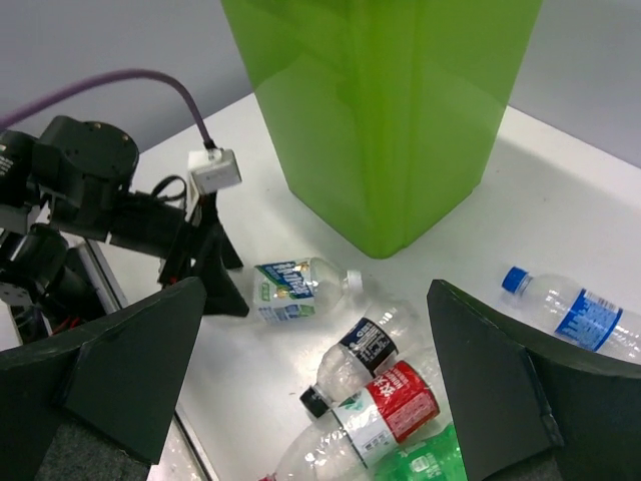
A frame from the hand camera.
left or right: which way does the green bottle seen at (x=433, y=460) go to reach the blue-and-white label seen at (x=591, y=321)?

Right

do the fingertips overshoot the blue-and-white label when the gripper goes 200 mm forward? (yes/no)

Yes

